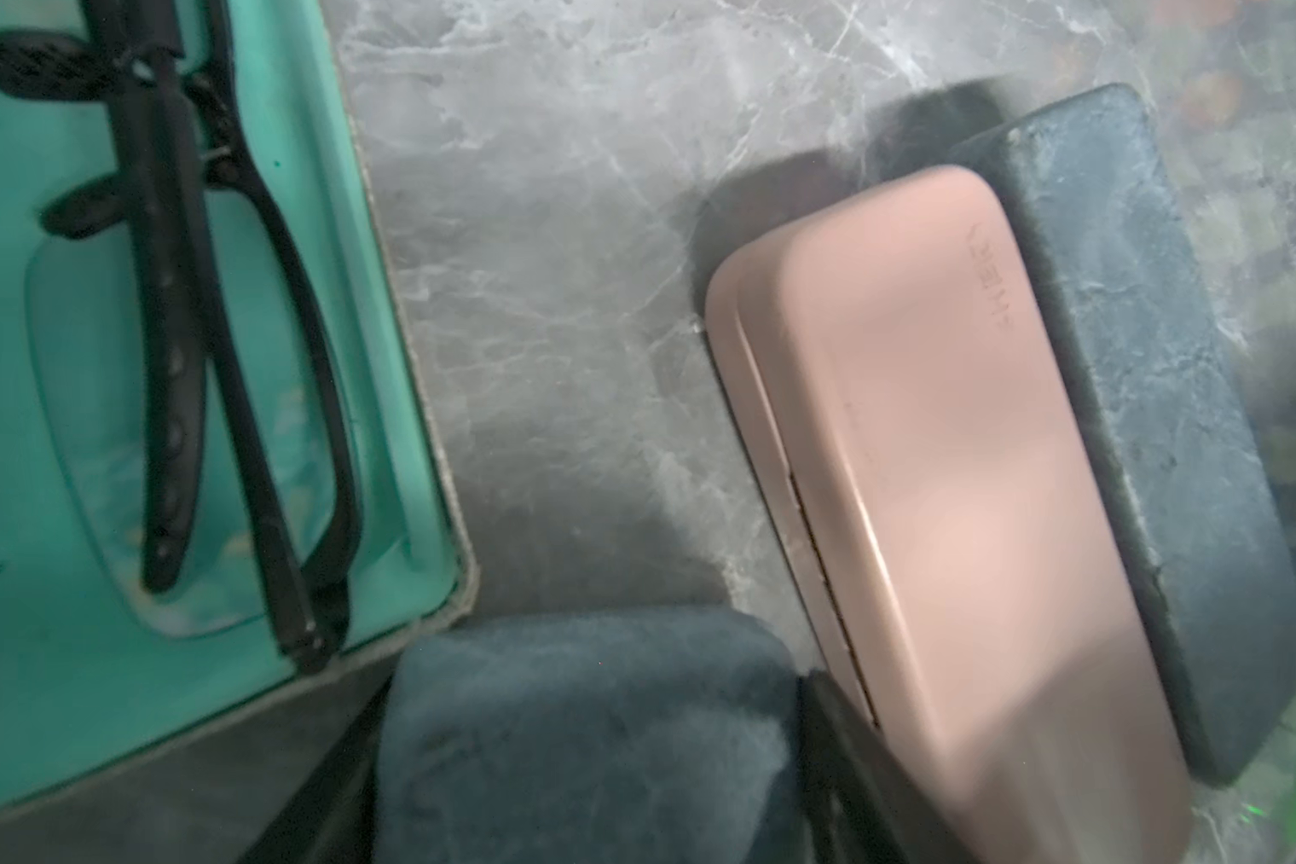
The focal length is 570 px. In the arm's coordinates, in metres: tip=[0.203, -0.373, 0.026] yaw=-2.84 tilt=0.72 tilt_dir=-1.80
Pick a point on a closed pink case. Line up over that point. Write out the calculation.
Closed pink case: pixel (942, 499)
Spot straight below the gripper: (585, 664)
Offset right in the image ≈ 0.063 m
Offset up in the image ≈ 0.030 m
Image right, in the arm's axes = (cos(yaw), sin(yaw)) = (cos(-2.84), sin(-2.84)) = (-0.955, -0.297)
Image up, in the arm's axes = (-sin(yaw), cos(yaw)) = (0.297, -0.955)
Move = offset right × image right + offset up × image up = 0.063 × (-0.955, -0.297) + 0.030 × (0.297, -0.955) = (-0.051, -0.047) m
Goal = tip + move = (0.203, -0.373) + (-0.051, -0.047) = (0.152, -0.420) m
Length of the move = √((-0.051)² + (-0.047)²) = 0.069 m
Already lined up (within 0.02 m)? 0.069 ≥ 0.02, so no
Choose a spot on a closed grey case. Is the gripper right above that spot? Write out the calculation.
Closed grey case: pixel (1138, 356)
Spot straight below the gripper: (585, 664)
Offset right in the image ≈ 0.128 m
Offset up in the image ≈ 0.060 m
Image right, in the arm's axes = (cos(yaw), sin(yaw)) = (cos(-2.84), sin(-2.84)) = (-0.955, -0.297)
Image up, in the arm's axes = (-sin(yaw), cos(yaw)) = (0.297, -0.955)
Move = offset right × image right + offset up × image up = 0.128 × (-0.955, -0.297) + 0.060 × (0.297, -0.955) = (-0.104, -0.095) m
Goal = tip + move = (0.203, -0.373) + (-0.104, -0.095) = (0.099, -0.468) m
Length of the move = √((-0.104)² + (-0.095)²) = 0.141 m
Lined up (within 0.02 m)? 0.141 ≥ 0.02, so no
